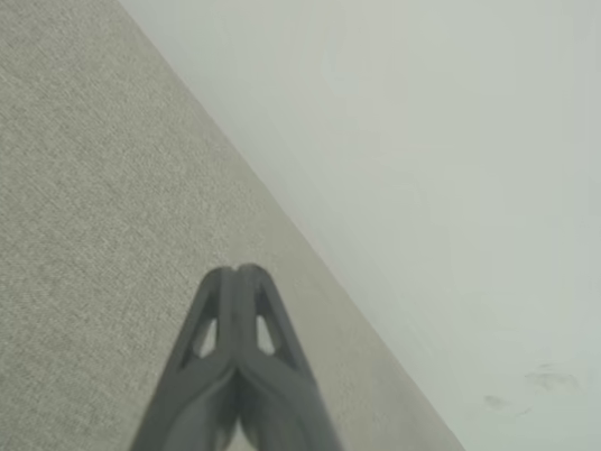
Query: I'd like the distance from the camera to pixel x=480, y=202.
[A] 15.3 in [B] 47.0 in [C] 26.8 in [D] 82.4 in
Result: C
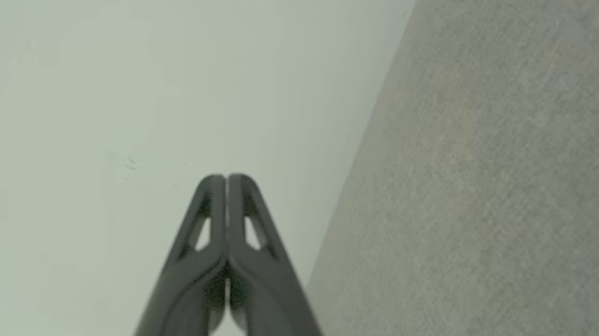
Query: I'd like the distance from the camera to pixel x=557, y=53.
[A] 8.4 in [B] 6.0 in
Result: A
